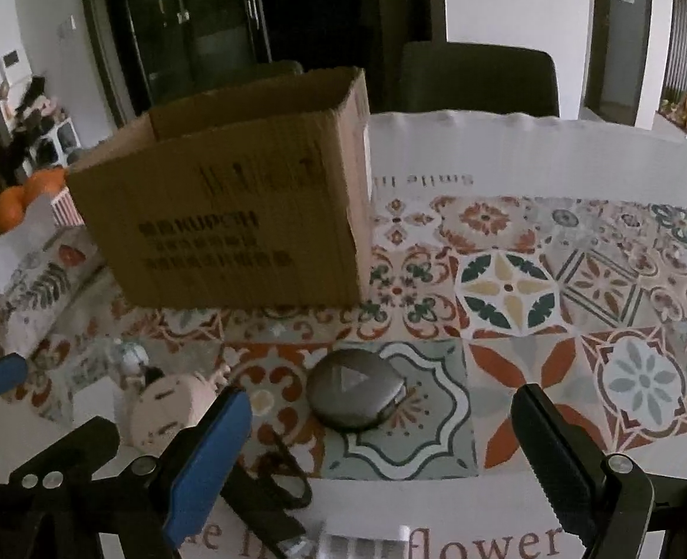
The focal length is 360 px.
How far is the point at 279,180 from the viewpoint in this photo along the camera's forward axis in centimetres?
20.0

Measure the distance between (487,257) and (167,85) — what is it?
1.758 m

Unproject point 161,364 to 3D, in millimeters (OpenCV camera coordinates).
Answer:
(-151, 68, 267)

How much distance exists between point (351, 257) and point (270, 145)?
0.090 meters

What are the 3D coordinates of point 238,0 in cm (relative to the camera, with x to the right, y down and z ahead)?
(-47.2, -115.7, 114.4)

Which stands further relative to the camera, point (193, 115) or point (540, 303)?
point (193, 115)

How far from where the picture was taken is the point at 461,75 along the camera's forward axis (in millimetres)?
678

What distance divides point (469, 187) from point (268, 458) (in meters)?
0.340

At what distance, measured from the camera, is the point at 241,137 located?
0.183 m

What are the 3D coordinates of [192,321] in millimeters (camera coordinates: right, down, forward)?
(-133, 35, 297)

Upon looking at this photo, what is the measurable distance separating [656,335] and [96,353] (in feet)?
1.618

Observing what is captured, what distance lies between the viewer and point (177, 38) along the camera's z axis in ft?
4.140

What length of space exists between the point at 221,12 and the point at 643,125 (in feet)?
9.333

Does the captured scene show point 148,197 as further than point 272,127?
Yes

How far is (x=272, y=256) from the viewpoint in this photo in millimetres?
244

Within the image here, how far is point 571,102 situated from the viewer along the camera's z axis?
1189 millimetres

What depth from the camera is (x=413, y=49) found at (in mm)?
682

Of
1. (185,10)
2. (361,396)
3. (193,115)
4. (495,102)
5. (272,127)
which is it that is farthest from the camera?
(185,10)

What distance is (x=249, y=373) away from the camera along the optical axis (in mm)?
250

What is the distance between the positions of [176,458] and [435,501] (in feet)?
0.497

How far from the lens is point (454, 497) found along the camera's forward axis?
0.167 m

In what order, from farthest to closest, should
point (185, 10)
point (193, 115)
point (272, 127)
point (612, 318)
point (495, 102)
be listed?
point (185, 10) → point (495, 102) → point (193, 115) → point (612, 318) → point (272, 127)

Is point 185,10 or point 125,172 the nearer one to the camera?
point 125,172
